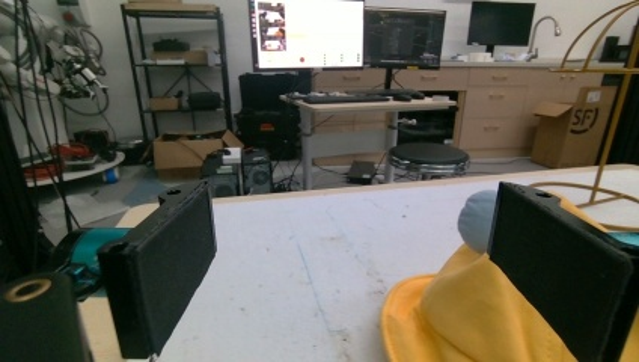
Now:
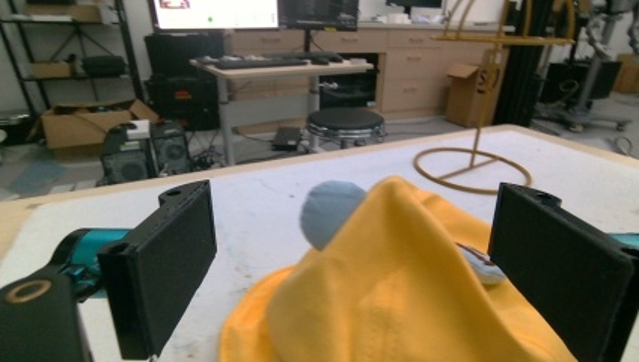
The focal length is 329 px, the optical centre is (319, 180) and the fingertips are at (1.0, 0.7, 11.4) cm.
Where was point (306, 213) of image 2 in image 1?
[466, 217]
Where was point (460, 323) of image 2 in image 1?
out of view
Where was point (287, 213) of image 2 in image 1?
[403, 230]
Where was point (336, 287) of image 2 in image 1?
[505, 282]
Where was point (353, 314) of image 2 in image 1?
[524, 310]
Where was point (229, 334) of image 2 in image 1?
[389, 321]
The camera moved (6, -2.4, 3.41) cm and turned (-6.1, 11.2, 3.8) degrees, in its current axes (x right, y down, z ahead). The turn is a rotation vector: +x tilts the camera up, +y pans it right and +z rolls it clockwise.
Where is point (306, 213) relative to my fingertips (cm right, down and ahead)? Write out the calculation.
Match in image 1: (466, 217)
Lens distortion: small
Without the rotation = (466, 217) rotated by (6.1, -11.2, -3.8) degrees = (395, 173)
Parallax in x = 395 - 306 = 89 px
Pixels from centre = 395 - 319 = 76 px
Depth = (focal length · move right - pixels from centre · move ahead) / parallax = (329 · 6 - 76 · 3.41) / 89 = (1974 - 259.16) / 89 = 1714.84 / 89 = 19.3 cm
Right of the camera = (x - centre x) · depth / focal length = (306 - 319) · 19.3 / 329 = -0.8 cm
Down from the camera = (y - centre y) · depth / focal length = (213 - 180) · 19.3 / 329 = 1.9 cm
Offset = (right, down, depth) - fingertips = (-0.8, 1.9, 19.3) - (1.0, 0.7, 11.4) = (-1.8, 1.2, 7.9) cm
Would closing now pinch that exact spot? no
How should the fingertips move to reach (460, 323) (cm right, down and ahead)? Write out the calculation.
Match in image 1: out of view, so can't triangulate
Depth by eye ≈ 15.3 cm
Right of the camera = (x - centre x) · depth / focal length = (460 - 319) · 15.3 / 329 = 6.6 cm
Down from the camera = (y - centre y) · depth / focal length = (323 - 180) · 15.3 / 329 = 6.7 cm
Offset = (right, down, depth) - fingertips = (6.6, 6.7, 15.3) - (1.0, 0.7, 11.4) = (5.6, 6.0, 3.9) cm
Would closing now pinch that exact spot? no
